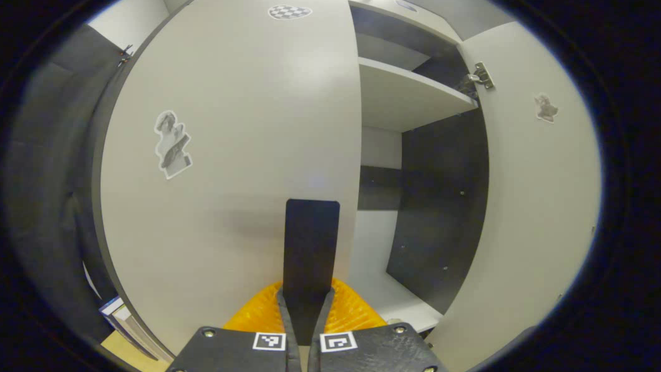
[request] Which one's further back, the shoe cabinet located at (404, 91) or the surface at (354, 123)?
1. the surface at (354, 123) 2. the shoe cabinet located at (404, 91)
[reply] 2
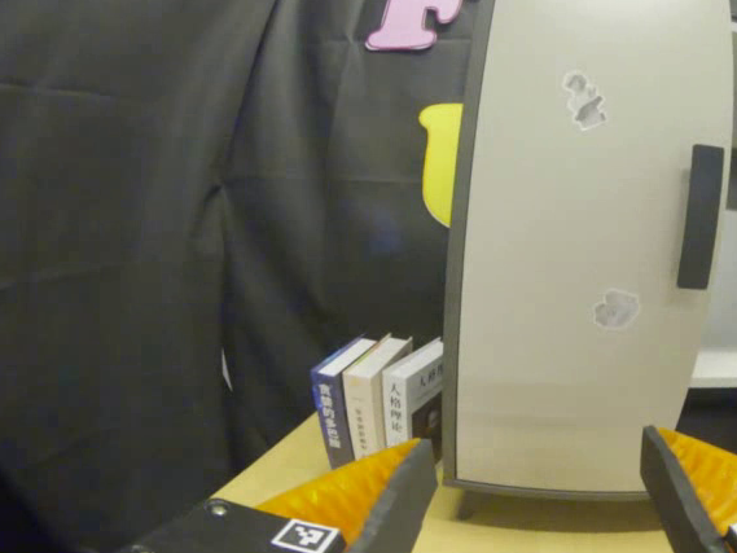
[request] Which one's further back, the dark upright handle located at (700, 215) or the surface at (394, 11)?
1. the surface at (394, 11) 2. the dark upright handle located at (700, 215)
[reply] 1
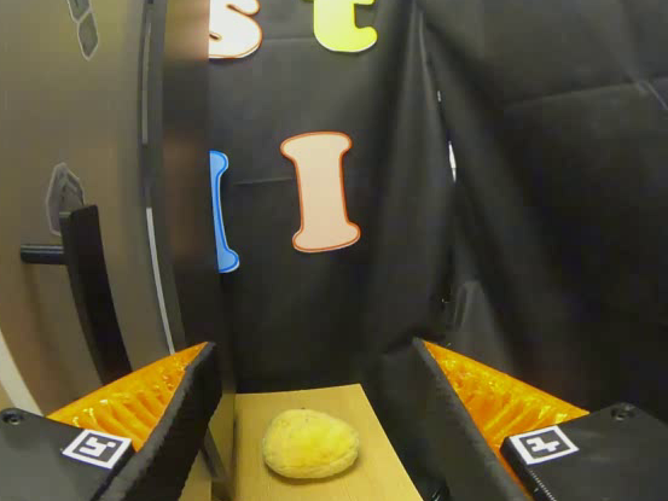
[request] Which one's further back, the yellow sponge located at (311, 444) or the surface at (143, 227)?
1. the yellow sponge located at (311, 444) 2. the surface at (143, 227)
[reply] 1
